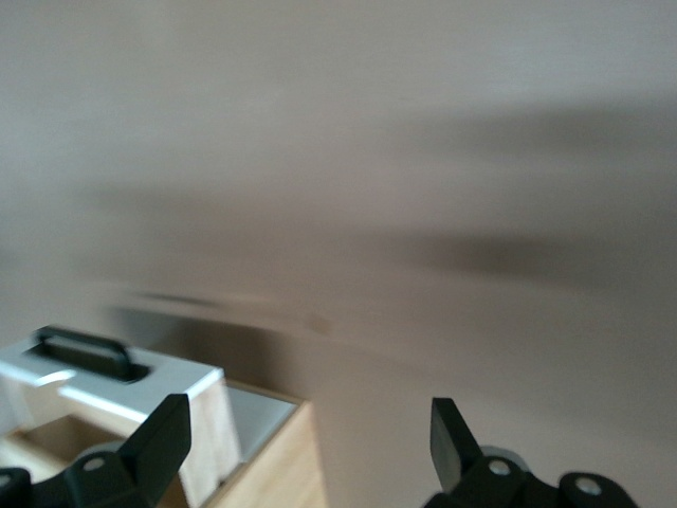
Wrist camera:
Distance of the point at (17, 271) from the lens (centimetres)?
around 78.9 cm
Tell me how far it is between the point at (396, 337) and the point at (403, 298). (in centimetres)
around 4.6 cm
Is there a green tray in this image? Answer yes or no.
no
